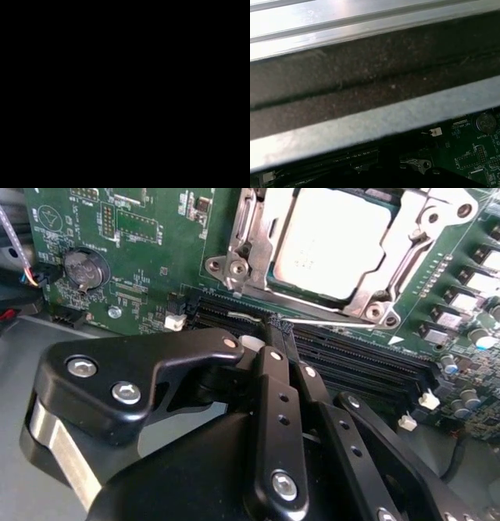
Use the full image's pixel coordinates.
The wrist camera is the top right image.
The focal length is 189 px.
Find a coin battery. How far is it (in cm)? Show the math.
Location: (486, 122)
Edges: (479, 115), (494, 130)
Size in pixels = sqrt((494 - 479)**2 + (130 - 115)**2) = 21 px
Physical size ~ 2.0 cm
Distance = focal length * physical size / size in pixels = 189 * 2.0 / 21 = 18.0 cm
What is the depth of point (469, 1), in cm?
23.3
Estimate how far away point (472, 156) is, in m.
0.179
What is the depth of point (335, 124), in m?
0.033
